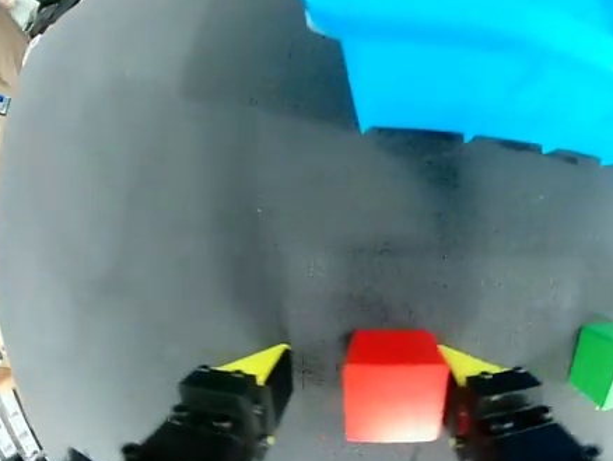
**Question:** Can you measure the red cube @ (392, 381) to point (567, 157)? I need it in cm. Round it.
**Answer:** About 11 centimetres

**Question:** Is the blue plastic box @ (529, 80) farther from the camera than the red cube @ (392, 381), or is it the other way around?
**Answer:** The red cube

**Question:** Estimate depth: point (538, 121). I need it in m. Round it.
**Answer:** About 0.06 metres

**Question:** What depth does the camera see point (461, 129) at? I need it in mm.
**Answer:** About 84 millimetres

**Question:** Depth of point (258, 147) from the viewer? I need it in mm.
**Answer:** About 108 millimetres

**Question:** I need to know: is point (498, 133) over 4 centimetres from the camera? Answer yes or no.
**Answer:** Yes

